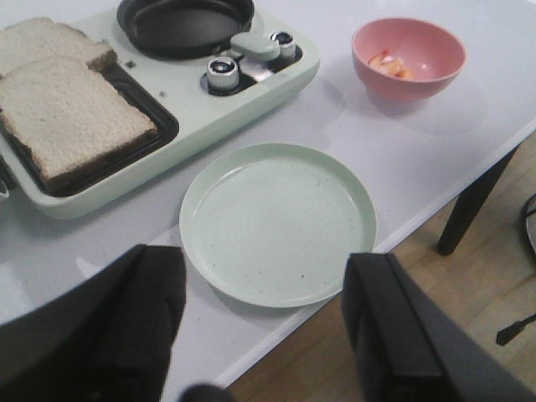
How wide must the gripper open to fit around the bowl? Tell me briefly.
5.2 inches, roughly.
